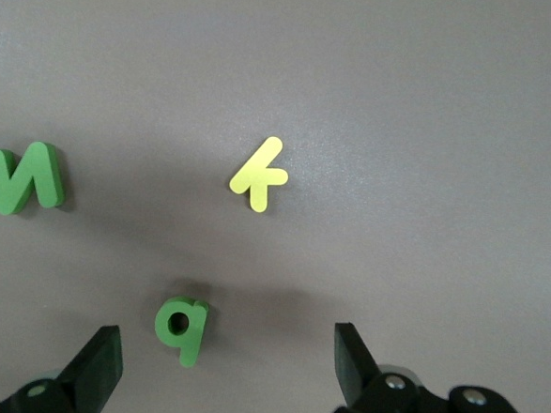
- Trimming a strip off just one side edge, which side, left or right, would you crop to cut out the green n-shaped letter at pixel [13, 182] but keep the small green letter at pixel [180, 319]?
[A] right [B] left
- B
- With x increasing to the right across the image, is the x-coordinate of the green n-shaped letter at pixel [13, 182] greater than that of the small green letter at pixel [180, 319]?
[A] yes [B] no
- B
